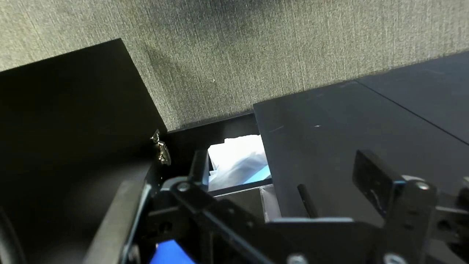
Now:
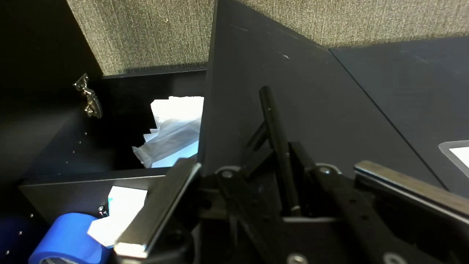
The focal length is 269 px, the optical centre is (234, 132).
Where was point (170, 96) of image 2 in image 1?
[225, 139]
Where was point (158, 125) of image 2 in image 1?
[215, 167]
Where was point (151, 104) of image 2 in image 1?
[208, 149]
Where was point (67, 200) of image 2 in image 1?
hidden
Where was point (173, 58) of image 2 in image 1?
[220, 110]
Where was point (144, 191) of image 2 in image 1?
hidden
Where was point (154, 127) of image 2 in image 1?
[212, 169]
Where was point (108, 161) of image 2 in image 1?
hidden
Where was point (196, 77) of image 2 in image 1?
[244, 120]
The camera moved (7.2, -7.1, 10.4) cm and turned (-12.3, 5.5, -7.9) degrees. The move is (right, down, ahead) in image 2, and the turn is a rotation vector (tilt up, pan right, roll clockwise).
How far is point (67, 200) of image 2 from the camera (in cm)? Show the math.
In image 1: hidden, so can't triangulate
Depth ≈ 44.6 cm
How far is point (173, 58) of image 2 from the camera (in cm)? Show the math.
In image 1: (220, 110)
Lens distortion: small
Without the rotation = (220, 110) rotated by (12.3, -5.5, 7.9) degrees = (200, 46)
Disparity in x = 200 - 173 = 27 px
Pixels from centre = 200 - 234 = -34 px
Depth = (focal length · move right - pixels from centre · move ahead) / disparity = (269 · 7.2 - (-34) · 10.4) / 27 = (1936.8 - (-353.6)) / 27 = 2290.4 / 27 = 84.8 cm
